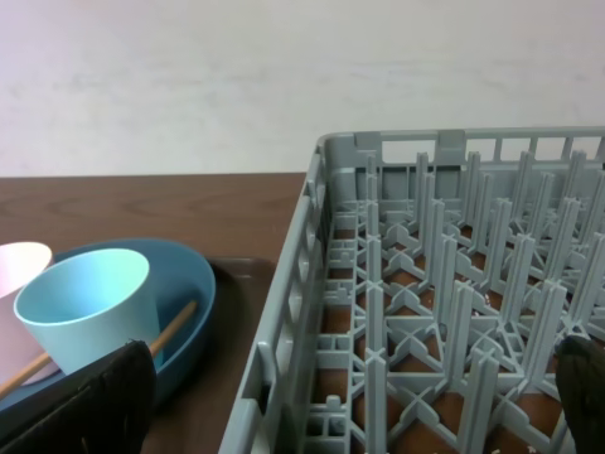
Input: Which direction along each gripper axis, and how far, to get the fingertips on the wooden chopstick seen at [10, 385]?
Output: left: 0.205 m, down: 0.119 m and forward: 0.110 m
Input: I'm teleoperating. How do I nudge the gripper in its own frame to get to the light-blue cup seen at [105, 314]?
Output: left: 0.141 m, down: 0.074 m and forward: 0.120 m
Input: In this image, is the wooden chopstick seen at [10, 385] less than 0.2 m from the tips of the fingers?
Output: no
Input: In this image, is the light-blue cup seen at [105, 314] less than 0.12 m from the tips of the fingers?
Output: no
